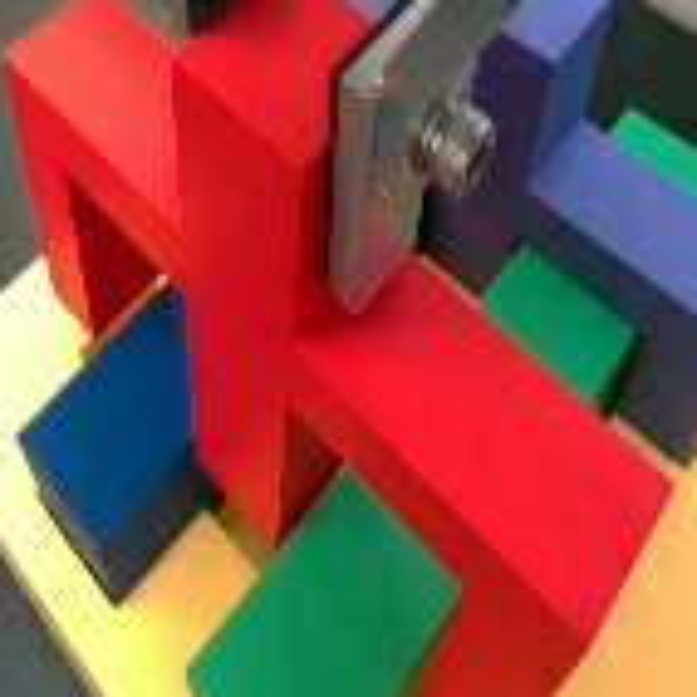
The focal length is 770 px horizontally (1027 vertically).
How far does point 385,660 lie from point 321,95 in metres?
0.097

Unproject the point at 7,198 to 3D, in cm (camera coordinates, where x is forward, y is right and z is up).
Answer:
(34.8, -16.3, 5.4)

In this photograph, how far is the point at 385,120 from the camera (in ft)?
0.381

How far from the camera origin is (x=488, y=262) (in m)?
0.254

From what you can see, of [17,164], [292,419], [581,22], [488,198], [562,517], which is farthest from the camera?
[17,164]

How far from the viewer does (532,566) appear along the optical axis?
0.134 meters

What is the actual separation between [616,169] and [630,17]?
156 mm

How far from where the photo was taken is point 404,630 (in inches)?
7.06

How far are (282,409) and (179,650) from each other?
7.2cm

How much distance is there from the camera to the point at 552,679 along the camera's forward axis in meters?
0.141

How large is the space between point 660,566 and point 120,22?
0.181 m

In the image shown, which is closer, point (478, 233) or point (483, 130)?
point (483, 130)

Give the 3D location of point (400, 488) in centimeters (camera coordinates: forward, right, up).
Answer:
(14.6, 0.9, -2.0)

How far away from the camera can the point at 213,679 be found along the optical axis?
0.171 metres

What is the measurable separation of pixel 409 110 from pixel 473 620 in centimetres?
7.7

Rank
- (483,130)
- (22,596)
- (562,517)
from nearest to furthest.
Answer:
(483,130) < (562,517) < (22,596)

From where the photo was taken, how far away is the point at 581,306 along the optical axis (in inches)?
8.93

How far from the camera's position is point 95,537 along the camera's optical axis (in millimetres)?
186

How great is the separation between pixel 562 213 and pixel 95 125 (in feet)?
0.421

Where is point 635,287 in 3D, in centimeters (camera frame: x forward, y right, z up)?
(21.8, 7.7, 1.2)

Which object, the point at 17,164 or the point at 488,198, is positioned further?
the point at 17,164

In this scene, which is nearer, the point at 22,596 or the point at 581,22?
the point at 581,22

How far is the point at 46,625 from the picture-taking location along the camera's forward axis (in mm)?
256
